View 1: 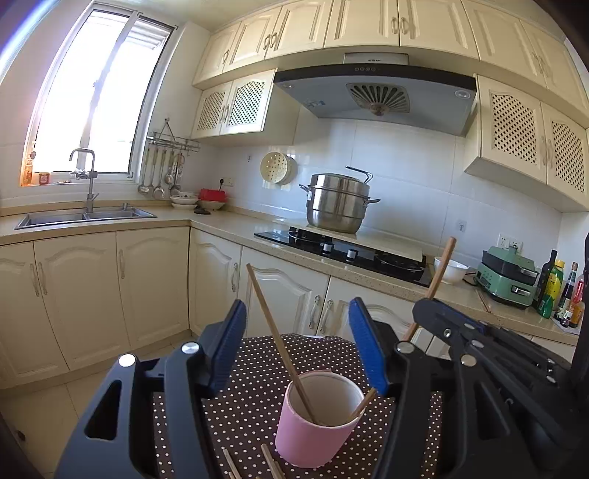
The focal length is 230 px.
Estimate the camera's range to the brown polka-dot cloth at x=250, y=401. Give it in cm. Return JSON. {"answer_cm": 27.5}
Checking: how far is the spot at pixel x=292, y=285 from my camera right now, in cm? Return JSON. {"answer_cm": 86.5}
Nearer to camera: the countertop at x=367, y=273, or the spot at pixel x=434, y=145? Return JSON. {"answer": "countertop at x=367, y=273"}
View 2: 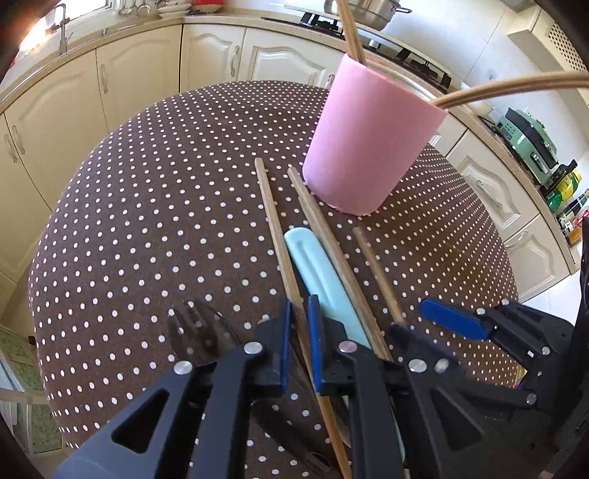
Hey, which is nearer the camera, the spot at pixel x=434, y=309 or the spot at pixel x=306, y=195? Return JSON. {"answer": "spot at pixel x=434, y=309"}
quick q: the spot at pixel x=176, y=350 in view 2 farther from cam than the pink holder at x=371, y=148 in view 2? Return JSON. {"answer": false}
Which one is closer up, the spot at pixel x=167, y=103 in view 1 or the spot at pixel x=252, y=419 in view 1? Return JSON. {"answer": "spot at pixel x=252, y=419 in view 1"}
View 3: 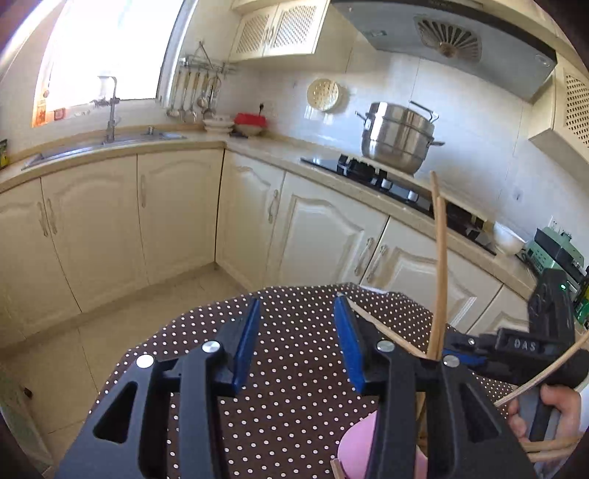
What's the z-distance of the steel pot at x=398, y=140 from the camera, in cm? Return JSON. {"answer_cm": 72.4}
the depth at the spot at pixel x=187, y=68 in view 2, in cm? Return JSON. {"answer_cm": 76.0}
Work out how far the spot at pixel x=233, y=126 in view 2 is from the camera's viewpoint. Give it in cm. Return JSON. {"answer_cm": 20.9}
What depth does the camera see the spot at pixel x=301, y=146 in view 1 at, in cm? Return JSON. {"answer_cm": 142.7}
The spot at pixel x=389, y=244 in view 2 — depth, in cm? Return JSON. {"answer_cm": 18.0}
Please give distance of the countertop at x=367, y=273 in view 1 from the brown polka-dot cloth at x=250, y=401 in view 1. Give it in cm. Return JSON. {"answer_cm": 58.6}
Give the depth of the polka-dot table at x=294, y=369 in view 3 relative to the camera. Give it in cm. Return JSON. {"answer_cm": 21.9}
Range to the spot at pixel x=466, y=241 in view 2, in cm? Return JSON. {"answer_cm": 22.1}
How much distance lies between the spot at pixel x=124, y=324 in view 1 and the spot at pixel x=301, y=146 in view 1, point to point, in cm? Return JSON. {"answer_cm": 153.1}
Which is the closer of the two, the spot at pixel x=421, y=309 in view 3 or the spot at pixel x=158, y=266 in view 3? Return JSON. {"answer": "spot at pixel x=421, y=309 in view 3"}
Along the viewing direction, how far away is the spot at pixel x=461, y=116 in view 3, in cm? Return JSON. {"answer_cm": 76.0}
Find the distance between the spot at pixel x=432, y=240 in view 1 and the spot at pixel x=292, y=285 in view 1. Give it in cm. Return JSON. {"answer_cm": 81.4}
